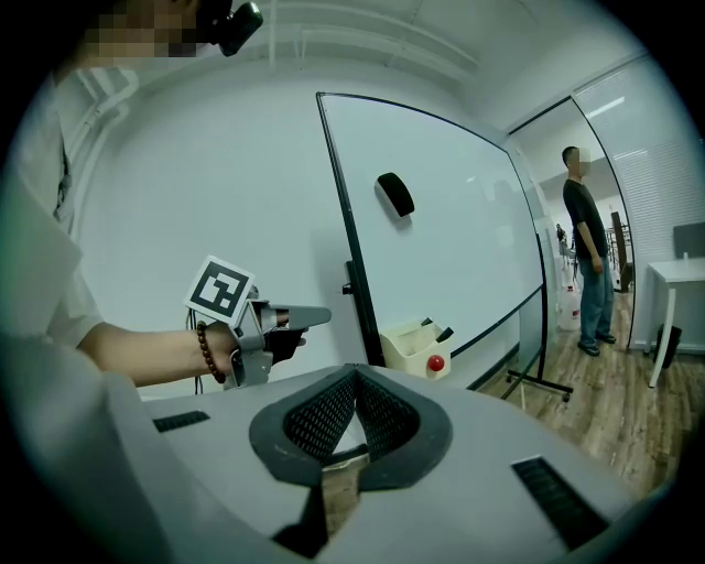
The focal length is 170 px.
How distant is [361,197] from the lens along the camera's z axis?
1.202 ft

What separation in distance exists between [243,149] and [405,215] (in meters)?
0.81

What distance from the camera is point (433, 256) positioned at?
0.42 meters

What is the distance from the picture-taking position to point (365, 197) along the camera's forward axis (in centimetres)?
36.9

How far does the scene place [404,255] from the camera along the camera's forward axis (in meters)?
0.39

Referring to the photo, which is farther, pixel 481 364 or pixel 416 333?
pixel 481 364

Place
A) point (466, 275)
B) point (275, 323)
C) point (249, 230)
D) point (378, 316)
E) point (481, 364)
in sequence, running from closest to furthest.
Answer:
point (275, 323) < point (378, 316) < point (466, 275) < point (249, 230) < point (481, 364)

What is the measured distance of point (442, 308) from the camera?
0.42 metres

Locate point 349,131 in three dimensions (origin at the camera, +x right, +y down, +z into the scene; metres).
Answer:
(-0.012, -0.408, 0.368)

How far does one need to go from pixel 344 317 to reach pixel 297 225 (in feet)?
1.57

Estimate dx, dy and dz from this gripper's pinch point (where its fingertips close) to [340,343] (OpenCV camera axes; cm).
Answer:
(-5.9, 26.6, 70.1)

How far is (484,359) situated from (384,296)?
1399 millimetres

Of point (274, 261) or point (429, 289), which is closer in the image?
point (429, 289)

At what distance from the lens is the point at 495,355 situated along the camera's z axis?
1152 millimetres

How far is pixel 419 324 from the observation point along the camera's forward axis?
0.37 meters

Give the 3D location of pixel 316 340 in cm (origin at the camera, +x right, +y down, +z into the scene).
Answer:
(-18.2, 29.7, 77.3)

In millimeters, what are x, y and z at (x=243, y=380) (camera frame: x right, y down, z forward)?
(-131, 120, 159)

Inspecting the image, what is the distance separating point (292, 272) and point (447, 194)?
621 millimetres

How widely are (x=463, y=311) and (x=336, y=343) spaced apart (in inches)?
23.32

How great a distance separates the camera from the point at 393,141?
0.41 meters

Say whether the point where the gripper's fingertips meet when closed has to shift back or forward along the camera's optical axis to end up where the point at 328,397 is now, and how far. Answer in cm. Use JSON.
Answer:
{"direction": "back", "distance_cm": 3.3}

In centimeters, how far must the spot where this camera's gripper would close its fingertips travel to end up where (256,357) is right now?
13.3

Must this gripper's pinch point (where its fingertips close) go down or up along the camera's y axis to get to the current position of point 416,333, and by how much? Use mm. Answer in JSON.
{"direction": "down", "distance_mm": 62}

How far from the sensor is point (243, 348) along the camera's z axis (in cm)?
15.6

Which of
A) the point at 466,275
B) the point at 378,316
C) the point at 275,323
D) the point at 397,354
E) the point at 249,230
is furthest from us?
the point at 249,230

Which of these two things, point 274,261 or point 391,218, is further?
point 274,261

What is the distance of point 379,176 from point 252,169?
602 mm
